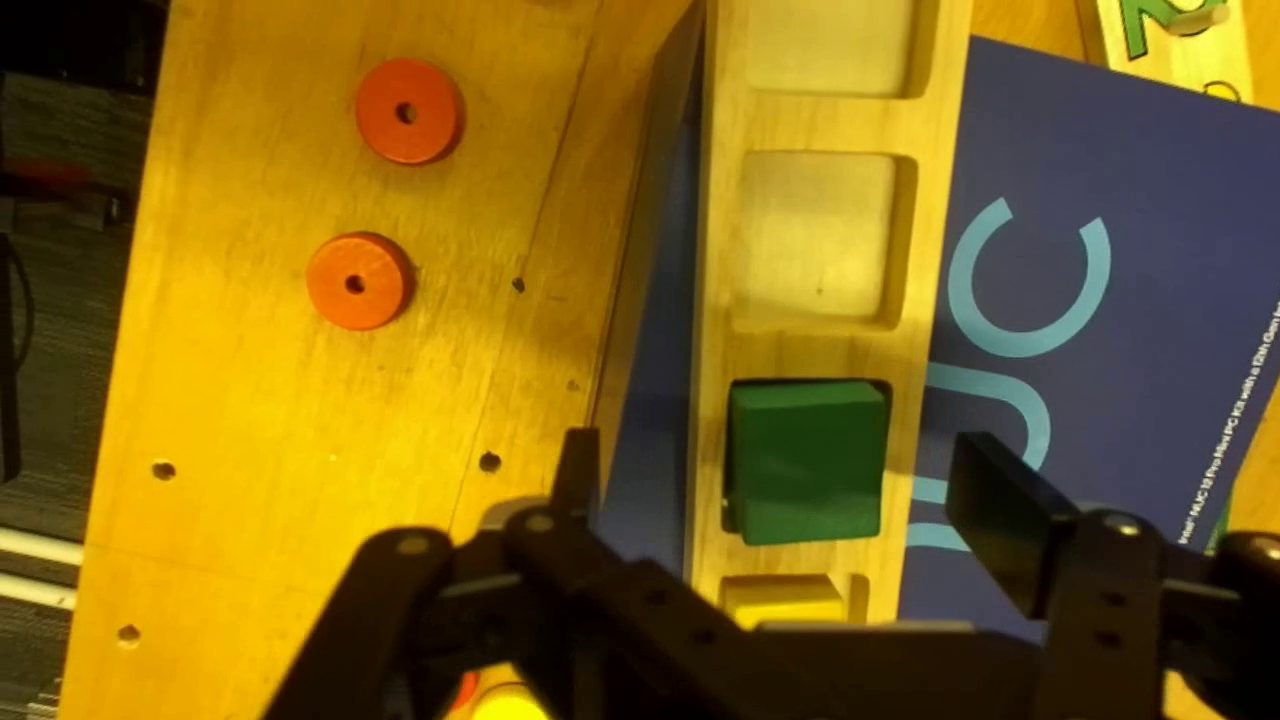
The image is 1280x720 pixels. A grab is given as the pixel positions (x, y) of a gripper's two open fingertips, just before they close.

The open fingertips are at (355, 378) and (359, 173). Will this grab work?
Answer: Yes

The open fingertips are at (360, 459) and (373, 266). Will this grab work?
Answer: No

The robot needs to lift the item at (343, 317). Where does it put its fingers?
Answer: [[319, 209], [403, 347]]

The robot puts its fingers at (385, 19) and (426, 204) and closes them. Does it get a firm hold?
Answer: Yes

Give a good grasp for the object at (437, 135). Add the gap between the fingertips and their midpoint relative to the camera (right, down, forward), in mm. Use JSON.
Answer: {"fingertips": [[395, 192], [431, 32]], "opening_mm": 59, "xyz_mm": [-85, -93, 272]}

